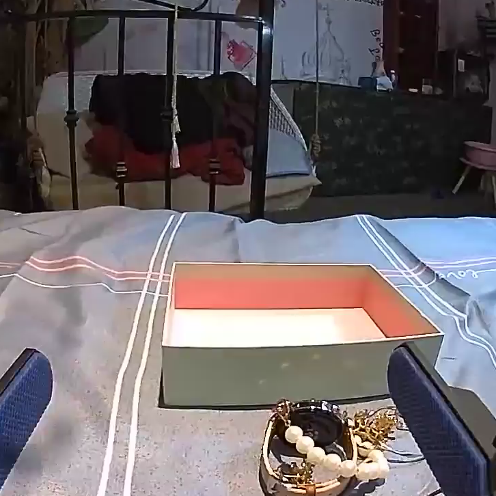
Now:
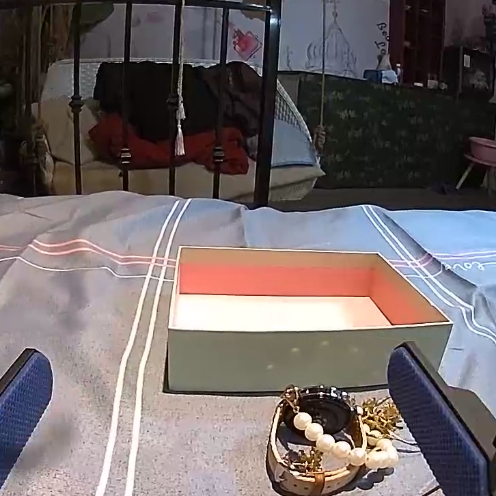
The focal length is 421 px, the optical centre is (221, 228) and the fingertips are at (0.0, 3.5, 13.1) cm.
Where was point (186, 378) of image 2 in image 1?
[181, 393]
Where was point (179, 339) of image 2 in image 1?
[173, 355]
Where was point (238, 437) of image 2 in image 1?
[232, 450]
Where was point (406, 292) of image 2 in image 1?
[398, 303]
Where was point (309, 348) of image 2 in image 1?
[300, 362]
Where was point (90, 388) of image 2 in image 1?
[87, 404]
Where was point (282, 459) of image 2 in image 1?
[274, 471]
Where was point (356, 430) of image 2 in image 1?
[347, 441]
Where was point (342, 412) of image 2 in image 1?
[333, 424]
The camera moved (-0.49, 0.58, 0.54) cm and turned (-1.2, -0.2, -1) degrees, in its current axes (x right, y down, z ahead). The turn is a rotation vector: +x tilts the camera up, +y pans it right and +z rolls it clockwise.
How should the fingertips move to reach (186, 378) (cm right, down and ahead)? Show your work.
Match in image 1: (181, 393)
Lens distortion: small
Without the rotation = (181, 393) rotated by (1.2, 0.2, 1) degrees = (180, 382)
Parallax in x = 180 - 186 = -6 px, too small to triangulate
Estimated depth ≈ 25.7 cm
Right of the camera ≈ -2.2 cm
Down from the camera ≈ 9.6 cm
Offset = (right, down, depth) - fingertips = (-2.2, 9.6, 25.7) - (0.0, 3.5, 13.1) = (-2.2, 6.1, 12.6) cm
Would the fingertips close on that exact spot? no
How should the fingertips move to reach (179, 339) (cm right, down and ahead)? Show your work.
Match in image 1: (173, 355)
Lens distortion: small
Without the rotation = (173, 355) rotated by (1.2, 0.2, 1) degrees = (173, 345)
Parallax in x = 173 - 179 = -6 px, too small to triangulate
Estimated depth ≈ 24.9 cm
Right of the camera ≈ -2.6 cm
Down from the camera ≈ 6.7 cm
Offset = (right, down, depth) - fingertips = (-2.6, 6.7, 24.9) - (0.0, 3.5, 13.1) = (-2.6, 3.2, 11.8) cm
Would the fingertips close on that exact spot? no
